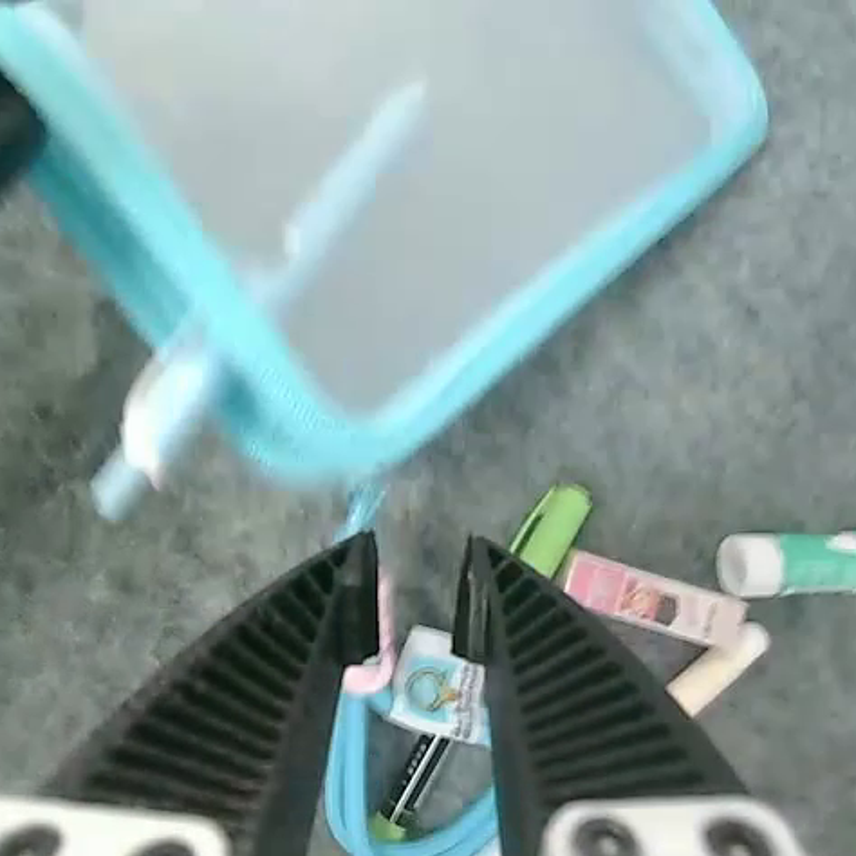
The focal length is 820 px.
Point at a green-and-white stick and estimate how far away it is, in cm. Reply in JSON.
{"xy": [847, 562], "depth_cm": 25.8}
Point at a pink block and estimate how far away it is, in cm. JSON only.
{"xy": [652, 602], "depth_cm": 25.3}
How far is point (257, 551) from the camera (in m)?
0.250
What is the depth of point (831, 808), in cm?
26.9
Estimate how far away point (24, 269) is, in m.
0.246
